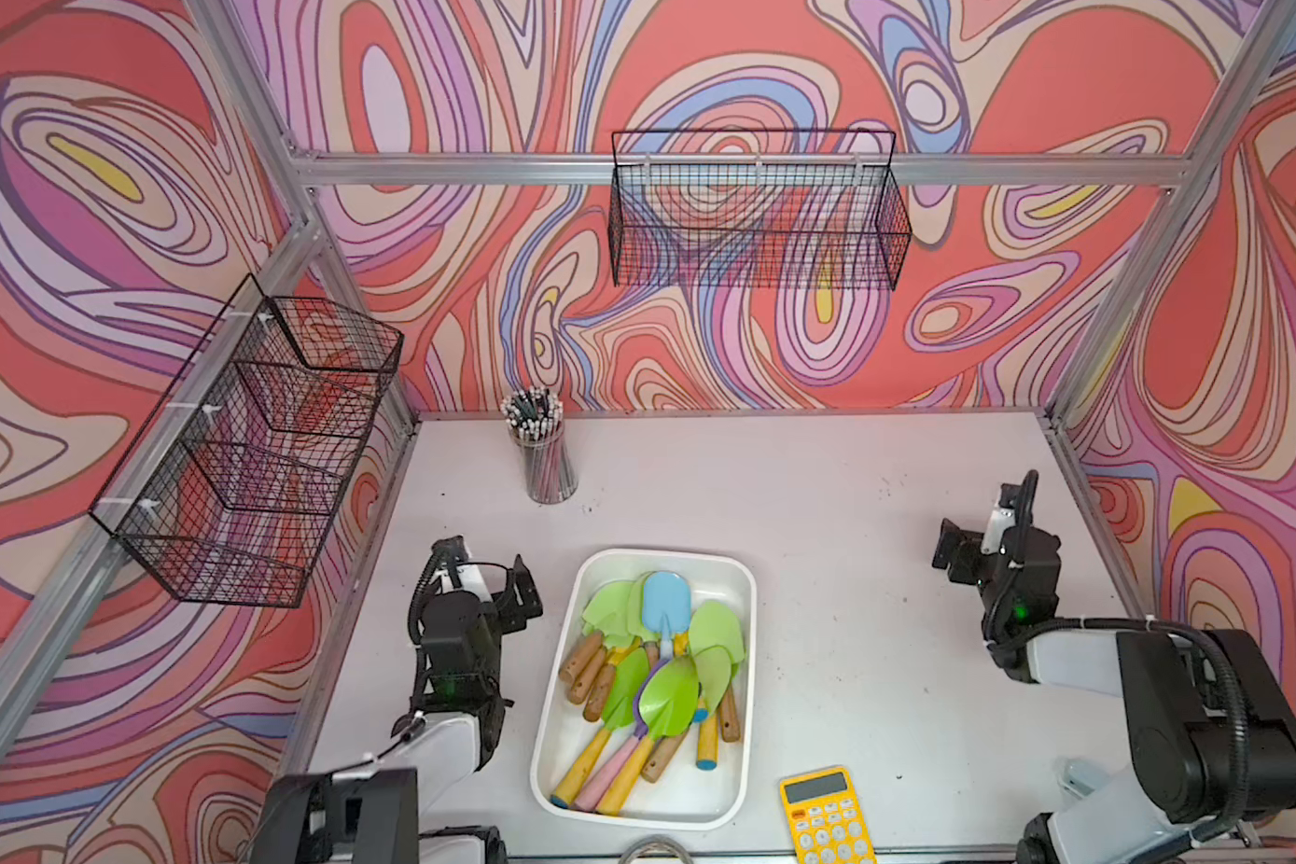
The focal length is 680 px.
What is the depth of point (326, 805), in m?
0.47
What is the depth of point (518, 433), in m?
0.98
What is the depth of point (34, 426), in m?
0.57
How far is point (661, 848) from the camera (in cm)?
77.6
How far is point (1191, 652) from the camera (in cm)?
53.1
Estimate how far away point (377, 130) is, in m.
0.89
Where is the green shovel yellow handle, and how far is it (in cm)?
(667, 703), 85.0 cm
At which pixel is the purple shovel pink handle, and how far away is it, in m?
(592, 795), 0.800 m
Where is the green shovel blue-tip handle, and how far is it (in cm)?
(714, 674), 90.0 cm
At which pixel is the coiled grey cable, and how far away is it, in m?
(622, 856), 0.765 m
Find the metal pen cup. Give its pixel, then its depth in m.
(534, 415), 0.973 m
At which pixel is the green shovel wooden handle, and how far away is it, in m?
(614, 616), 0.946 m
